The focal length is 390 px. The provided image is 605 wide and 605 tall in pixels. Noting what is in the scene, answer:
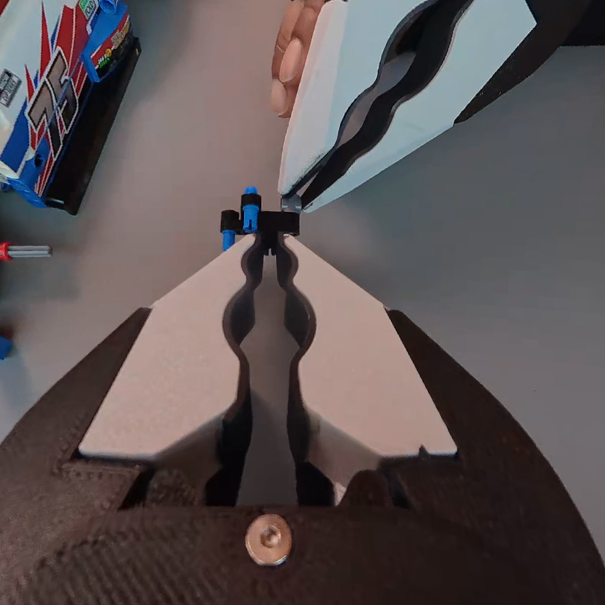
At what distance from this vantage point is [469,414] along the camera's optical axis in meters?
0.075

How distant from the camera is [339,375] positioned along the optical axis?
0.264ft

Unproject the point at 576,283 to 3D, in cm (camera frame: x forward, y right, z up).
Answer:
(19.8, 13.0, 1.0)

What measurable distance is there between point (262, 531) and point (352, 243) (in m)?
0.142

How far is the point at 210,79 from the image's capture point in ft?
0.613

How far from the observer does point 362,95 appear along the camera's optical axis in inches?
5.02

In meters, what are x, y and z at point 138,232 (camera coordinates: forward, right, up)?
(0.162, -0.073, 0.031)

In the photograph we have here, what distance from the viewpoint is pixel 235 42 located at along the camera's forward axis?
0.195m

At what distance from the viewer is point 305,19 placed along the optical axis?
0.133 m

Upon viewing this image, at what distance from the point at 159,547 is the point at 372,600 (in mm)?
26

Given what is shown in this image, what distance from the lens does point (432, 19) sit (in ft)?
0.447

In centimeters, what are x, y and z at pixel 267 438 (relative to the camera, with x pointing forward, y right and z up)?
(15.4, -1.5, -5.2)

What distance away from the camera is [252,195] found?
138mm

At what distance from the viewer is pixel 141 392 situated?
74 millimetres

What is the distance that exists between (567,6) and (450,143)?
2.88 inches
